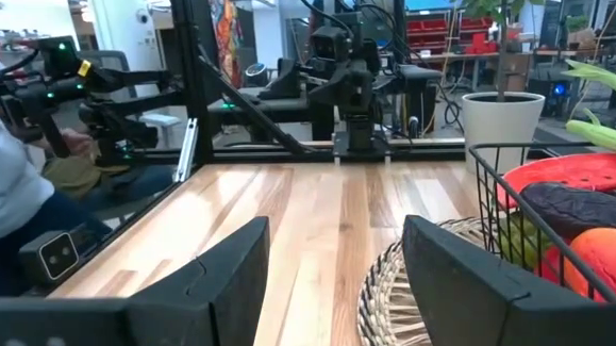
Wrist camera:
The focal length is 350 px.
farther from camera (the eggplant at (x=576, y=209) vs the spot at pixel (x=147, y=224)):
The spot at pixel (x=147, y=224).
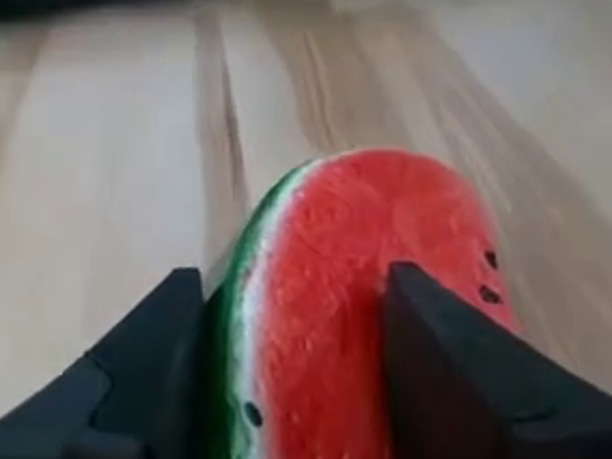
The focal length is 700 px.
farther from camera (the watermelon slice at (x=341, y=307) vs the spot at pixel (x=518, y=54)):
The spot at pixel (x=518, y=54).
